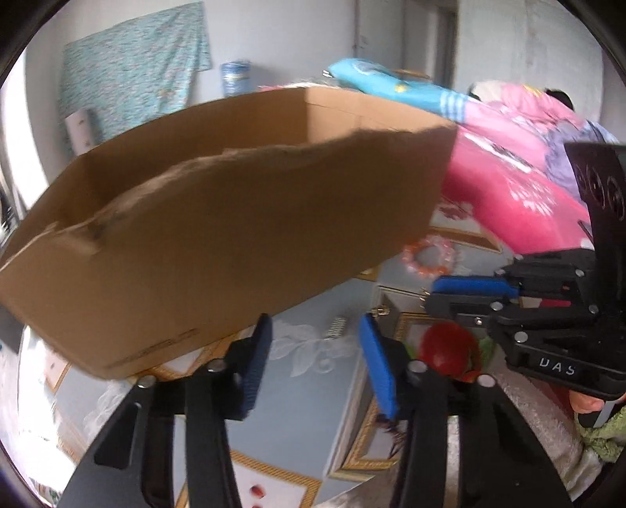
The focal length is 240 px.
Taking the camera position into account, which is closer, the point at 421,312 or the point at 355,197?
the point at 355,197

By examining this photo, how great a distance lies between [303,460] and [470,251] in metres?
0.223

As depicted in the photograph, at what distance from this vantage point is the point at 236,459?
0.091m

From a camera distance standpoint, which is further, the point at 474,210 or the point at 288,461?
the point at 474,210

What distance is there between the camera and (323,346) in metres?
0.141

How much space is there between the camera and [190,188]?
0.072m

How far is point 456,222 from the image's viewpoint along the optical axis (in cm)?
22.9

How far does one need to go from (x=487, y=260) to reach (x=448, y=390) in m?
0.188

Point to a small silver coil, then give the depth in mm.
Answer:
[337, 327], 151 mm

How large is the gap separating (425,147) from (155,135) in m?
0.267

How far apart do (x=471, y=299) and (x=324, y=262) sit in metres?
0.091

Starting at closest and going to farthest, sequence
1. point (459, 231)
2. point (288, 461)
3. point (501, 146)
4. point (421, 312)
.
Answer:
point (288, 461), point (421, 312), point (459, 231), point (501, 146)

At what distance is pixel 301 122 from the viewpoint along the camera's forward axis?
0.283 metres

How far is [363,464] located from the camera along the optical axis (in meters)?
0.091

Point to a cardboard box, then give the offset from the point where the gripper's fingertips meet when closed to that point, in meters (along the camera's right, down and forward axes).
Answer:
[219,242], offset (-0.039, -0.043, -0.035)

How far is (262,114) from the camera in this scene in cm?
25.2

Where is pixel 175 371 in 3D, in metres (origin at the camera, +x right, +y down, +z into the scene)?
(-0.088, 0.069, 0.124)

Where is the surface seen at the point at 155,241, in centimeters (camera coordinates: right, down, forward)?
(-6.0, -0.8, 7.6)

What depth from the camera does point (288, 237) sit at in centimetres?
11.5
